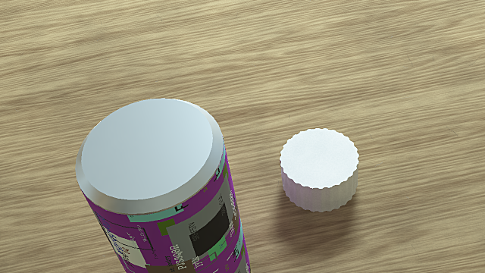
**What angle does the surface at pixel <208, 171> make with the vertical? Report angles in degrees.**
44

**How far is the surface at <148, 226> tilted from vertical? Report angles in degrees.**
0

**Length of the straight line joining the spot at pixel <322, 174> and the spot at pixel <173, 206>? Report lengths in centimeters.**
14

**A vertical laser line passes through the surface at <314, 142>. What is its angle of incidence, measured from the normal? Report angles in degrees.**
0

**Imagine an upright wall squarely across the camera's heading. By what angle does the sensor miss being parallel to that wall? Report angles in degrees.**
48

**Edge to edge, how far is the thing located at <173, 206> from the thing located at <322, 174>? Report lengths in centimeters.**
5

